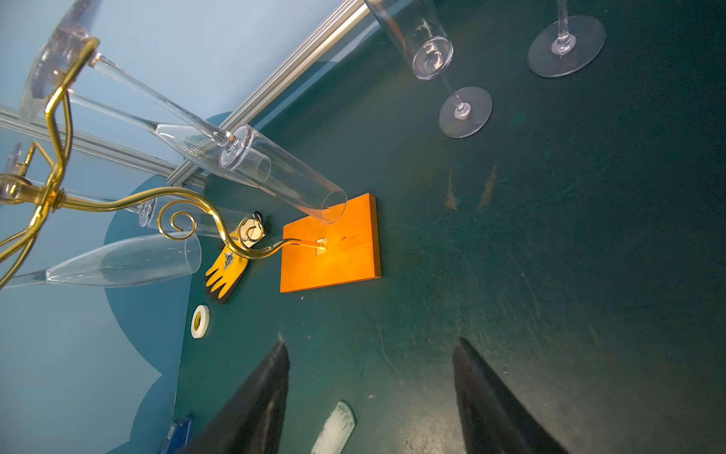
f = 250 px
From where the picture was taken, pixel <487, 337> is about 27 cm away.
From where the picture was taken, pixel <532, 296> is about 26 cm away.
From where the picture was taken, pixel <110, 353> is about 63 cm away.
From where the picture was taken, pixel <114, 145> is about 72 cm away.
From where the picture was taken, pixel <643, 21> is about 26 cm away.
From where the picture was taken, pixel <267, 34> is about 51 cm away.
Measured in 3D, the distance from pixel <110, 353> to pixel <532, 296> is 92 cm.
